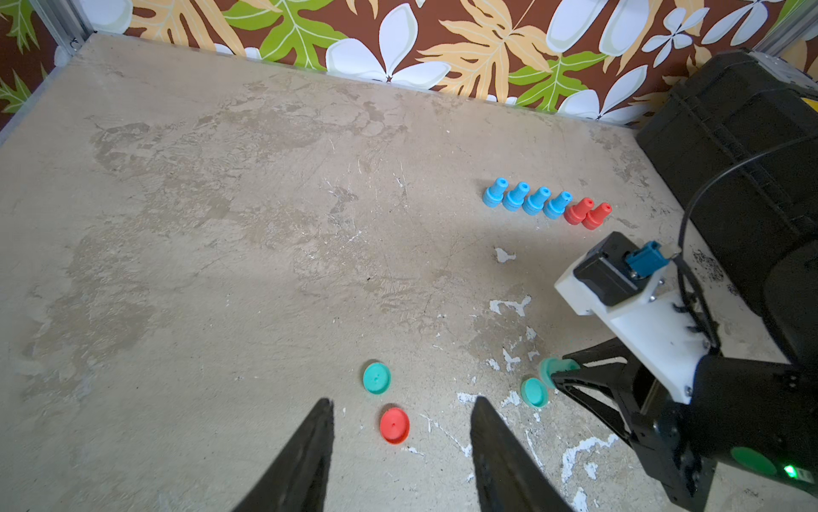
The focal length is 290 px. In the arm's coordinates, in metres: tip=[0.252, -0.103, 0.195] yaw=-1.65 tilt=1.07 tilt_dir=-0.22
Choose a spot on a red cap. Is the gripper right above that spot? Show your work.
Red cap: at (395, 426)
Going straight down, the gripper lands at: (353, 438)
Error right in the image ≈ 0.036 m
Error up in the image ≈ 0.009 m
Image right, in the arm's axes = (cos(yaw), sin(yaw)) = (cos(-1.65), sin(-1.65)) = (-0.079, -0.997)
Image up, in the arm's axes = (-sin(yaw), cos(yaw)) = (0.997, -0.079)
Move = error right × image right + error up × image up = 0.036 × (-0.079, -0.997) + 0.009 × (0.997, -0.079) = (0.006, -0.037) m
Target = tip + move = (0.252, -0.103) + (0.006, -0.037) = (0.258, -0.140) m
Length of the move = √(0.006² + (-0.037)²) = 0.037 m
Lined up (within 0.02 m)? 0.037 ≥ 0.02, so no
